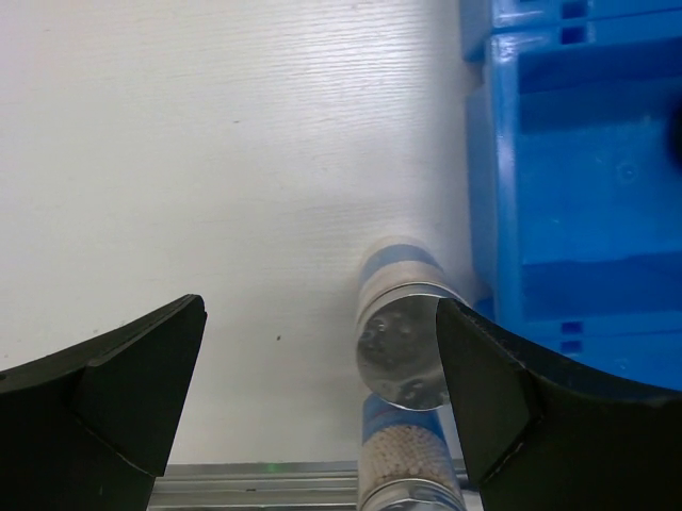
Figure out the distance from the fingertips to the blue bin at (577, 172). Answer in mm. Close to 250 mm.
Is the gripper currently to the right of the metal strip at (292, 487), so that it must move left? yes
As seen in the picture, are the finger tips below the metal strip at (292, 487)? No.
